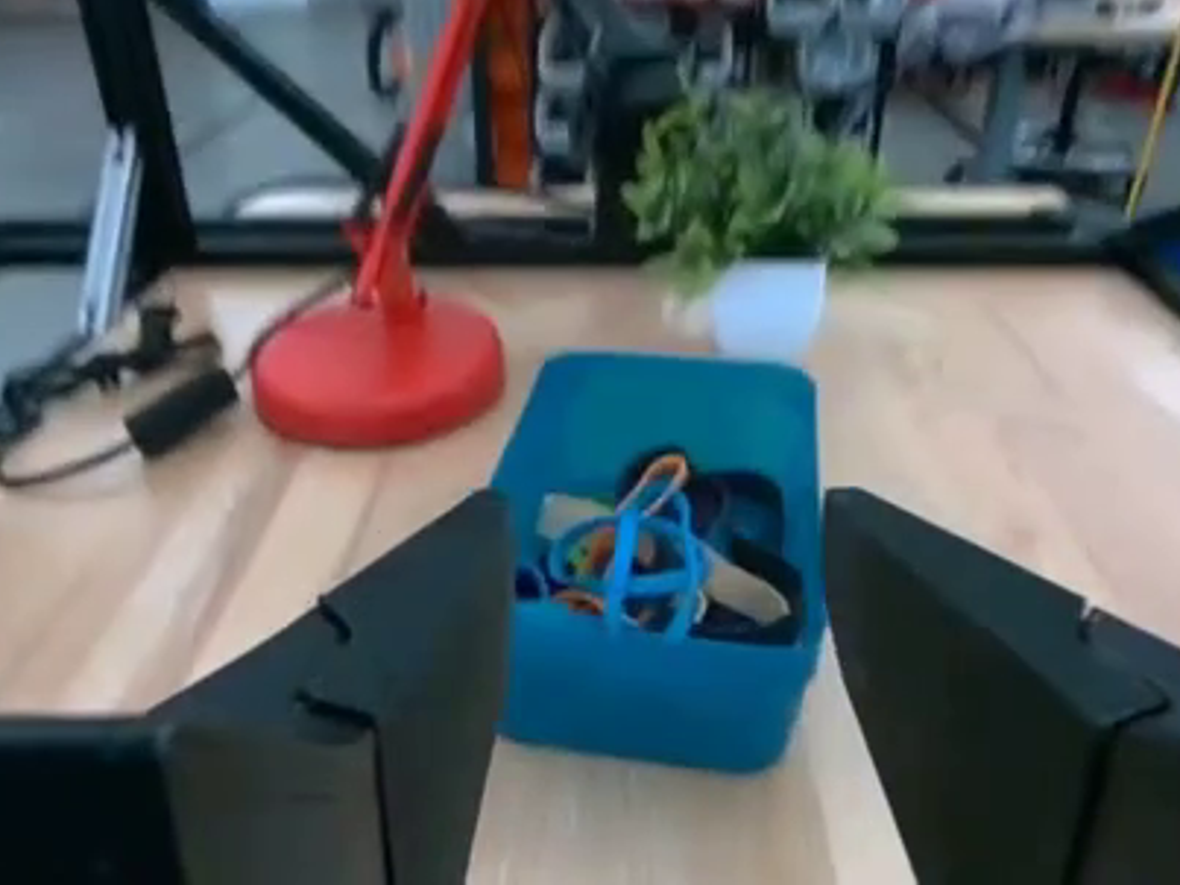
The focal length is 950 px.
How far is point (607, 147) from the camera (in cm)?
65.1
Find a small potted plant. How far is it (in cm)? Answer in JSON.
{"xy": [765, 200], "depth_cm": 51.7}
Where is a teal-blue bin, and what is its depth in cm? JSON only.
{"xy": [622, 693], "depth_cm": 31.5}
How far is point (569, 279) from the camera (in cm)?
71.0
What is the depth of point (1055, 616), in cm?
7.3
